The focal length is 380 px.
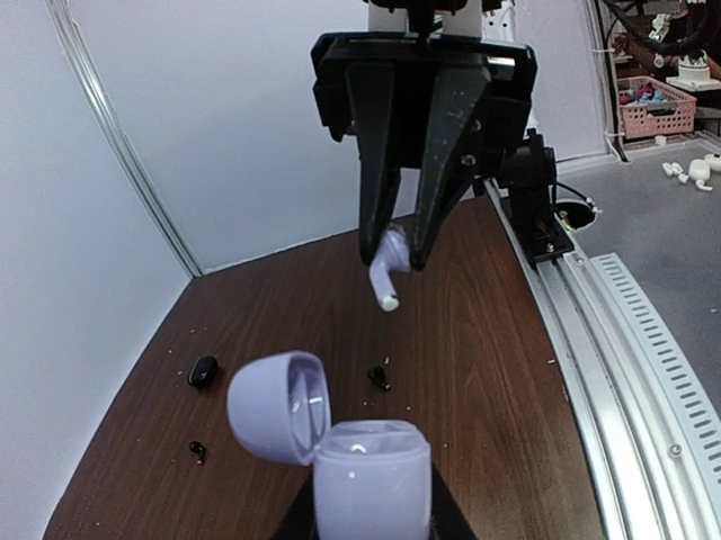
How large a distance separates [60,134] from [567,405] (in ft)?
3.143

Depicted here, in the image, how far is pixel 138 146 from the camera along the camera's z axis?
29.02 inches

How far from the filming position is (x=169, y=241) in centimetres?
85.5

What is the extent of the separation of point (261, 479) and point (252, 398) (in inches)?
13.57

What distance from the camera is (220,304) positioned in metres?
0.697

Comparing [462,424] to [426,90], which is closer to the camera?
[426,90]

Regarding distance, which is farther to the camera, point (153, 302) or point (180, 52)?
point (153, 302)

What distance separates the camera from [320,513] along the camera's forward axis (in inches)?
2.61

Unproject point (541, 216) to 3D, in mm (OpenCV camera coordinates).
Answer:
(248, -94, 507)

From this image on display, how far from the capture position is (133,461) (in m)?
0.419

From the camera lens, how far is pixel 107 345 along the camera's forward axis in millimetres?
607

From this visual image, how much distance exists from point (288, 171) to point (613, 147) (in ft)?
2.205

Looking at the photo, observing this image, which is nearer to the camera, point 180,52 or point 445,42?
point 445,42

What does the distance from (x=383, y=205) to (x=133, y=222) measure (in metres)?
0.832

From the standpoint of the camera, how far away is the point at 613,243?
442mm

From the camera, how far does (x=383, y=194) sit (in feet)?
0.427

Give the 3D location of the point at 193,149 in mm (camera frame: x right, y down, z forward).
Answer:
(-389, -291, 737)
